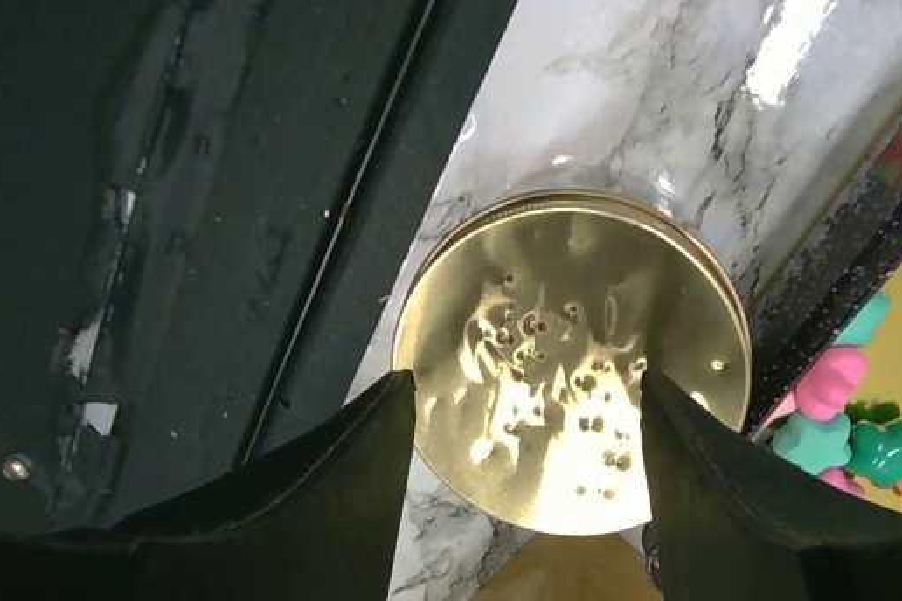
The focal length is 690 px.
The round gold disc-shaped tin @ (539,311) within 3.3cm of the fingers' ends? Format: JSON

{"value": true}

